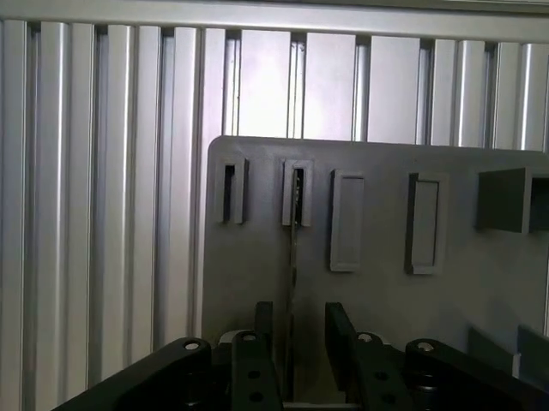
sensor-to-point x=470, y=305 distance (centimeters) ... 20.2
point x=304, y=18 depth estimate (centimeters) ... 20.4
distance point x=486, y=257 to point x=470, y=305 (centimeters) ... 3.1
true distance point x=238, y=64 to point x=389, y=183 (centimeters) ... 11.7
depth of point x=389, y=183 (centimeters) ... 19.9
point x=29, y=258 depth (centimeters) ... 20.6
